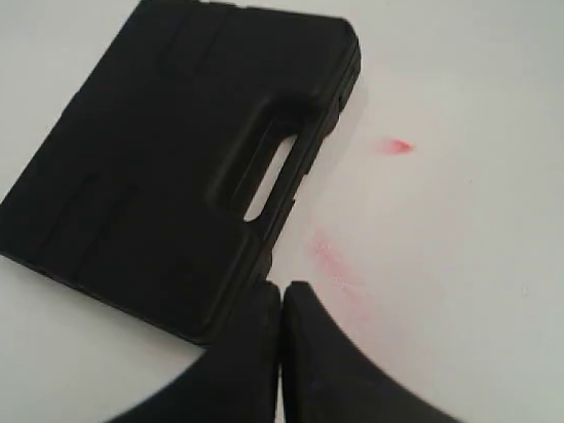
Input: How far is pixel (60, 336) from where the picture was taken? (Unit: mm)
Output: ~400 mm.
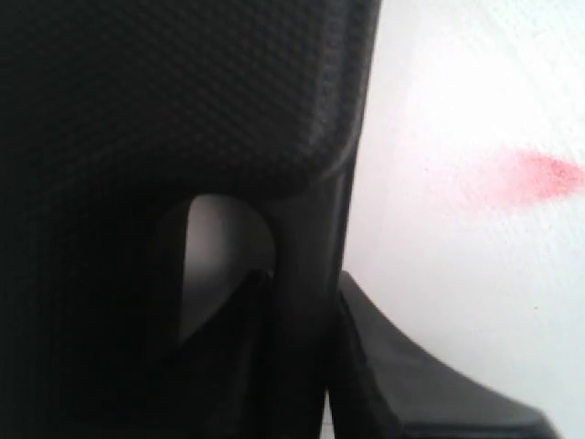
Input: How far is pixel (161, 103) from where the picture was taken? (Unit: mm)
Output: ~70 mm.
